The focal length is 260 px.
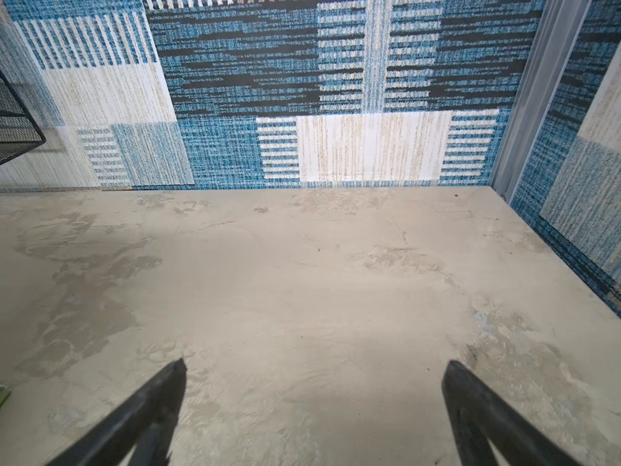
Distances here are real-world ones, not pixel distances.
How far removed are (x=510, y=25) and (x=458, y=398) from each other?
473 mm

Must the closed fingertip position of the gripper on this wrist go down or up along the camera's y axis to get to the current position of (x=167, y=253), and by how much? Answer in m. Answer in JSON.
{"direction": "up", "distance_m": 0.025}

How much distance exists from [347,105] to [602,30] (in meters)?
0.305

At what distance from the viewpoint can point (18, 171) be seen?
1.756ft

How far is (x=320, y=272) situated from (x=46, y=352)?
26.0 centimetres

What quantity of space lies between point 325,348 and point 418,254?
16.1cm

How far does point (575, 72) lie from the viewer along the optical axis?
0.325 metres

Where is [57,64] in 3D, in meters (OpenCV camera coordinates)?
(-0.413, -0.259, 0.431)

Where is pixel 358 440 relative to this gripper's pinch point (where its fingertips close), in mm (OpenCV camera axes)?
(31, 78, 79)

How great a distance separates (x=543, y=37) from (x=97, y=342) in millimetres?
621

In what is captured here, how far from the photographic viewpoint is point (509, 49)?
14.41 inches

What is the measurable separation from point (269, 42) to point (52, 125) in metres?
0.431

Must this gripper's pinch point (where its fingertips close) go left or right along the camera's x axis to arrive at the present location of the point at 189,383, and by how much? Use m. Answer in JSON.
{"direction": "left", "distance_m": 0.096}

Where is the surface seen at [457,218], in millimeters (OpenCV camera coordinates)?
(206, -19, 365)

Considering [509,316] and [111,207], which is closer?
[509,316]

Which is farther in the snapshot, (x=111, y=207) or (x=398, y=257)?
(x=111, y=207)

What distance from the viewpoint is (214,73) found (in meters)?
0.420

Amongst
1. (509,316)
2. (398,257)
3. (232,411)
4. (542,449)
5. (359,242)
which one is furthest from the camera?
(359,242)

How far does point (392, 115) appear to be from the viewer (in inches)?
16.87

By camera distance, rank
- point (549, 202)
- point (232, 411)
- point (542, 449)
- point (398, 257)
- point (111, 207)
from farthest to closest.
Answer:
1. point (111, 207)
2. point (549, 202)
3. point (398, 257)
4. point (232, 411)
5. point (542, 449)

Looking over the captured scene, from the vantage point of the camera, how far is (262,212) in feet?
1.328

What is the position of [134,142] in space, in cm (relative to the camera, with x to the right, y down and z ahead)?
(-32.6, -15.8, 48.9)

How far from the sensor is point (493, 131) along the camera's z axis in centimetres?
42.4

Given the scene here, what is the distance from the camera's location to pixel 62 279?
1.024 feet

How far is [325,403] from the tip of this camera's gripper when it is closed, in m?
0.118

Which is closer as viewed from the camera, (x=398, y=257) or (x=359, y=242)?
(x=398, y=257)

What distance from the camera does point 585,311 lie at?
239 millimetres
